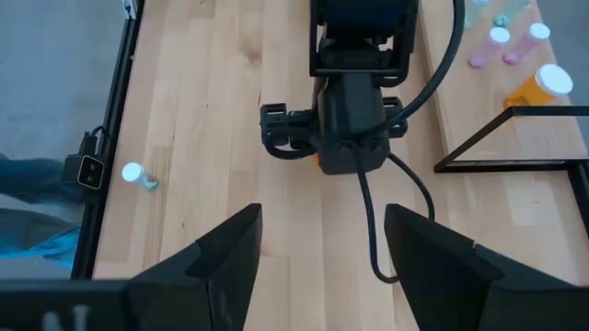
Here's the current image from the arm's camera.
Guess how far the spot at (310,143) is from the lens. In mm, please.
Approx. 362 millimetres
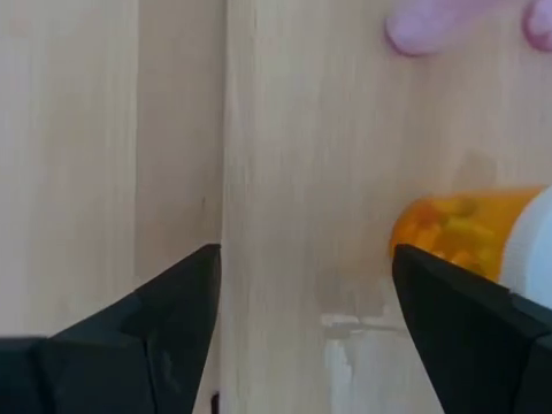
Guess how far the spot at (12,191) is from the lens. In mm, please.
Approx. 159 millimetres
